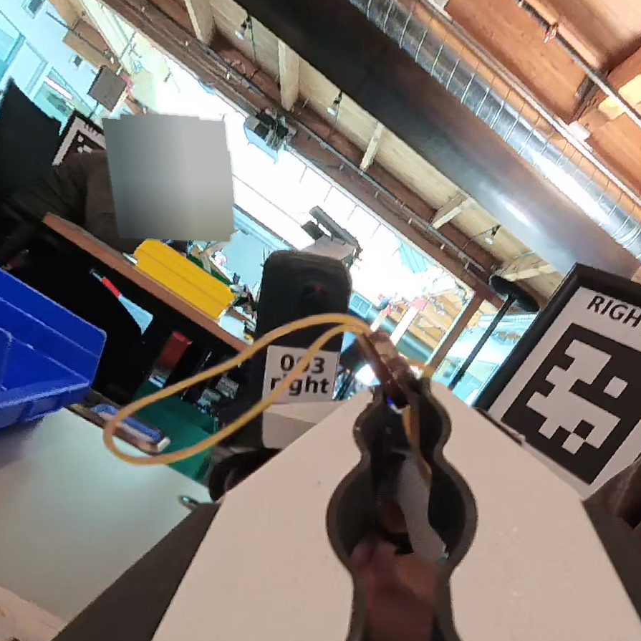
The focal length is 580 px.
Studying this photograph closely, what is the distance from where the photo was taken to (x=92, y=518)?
0.472 m

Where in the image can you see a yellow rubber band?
[198,411]

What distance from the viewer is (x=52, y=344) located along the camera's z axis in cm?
64.9

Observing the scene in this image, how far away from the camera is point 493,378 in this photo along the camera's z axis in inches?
27.99

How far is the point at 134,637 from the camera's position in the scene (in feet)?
0.231

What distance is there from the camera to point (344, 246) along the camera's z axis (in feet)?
9.776

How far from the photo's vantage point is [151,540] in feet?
1.597

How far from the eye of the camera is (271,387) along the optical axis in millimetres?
307

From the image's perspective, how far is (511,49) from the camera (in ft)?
14.014
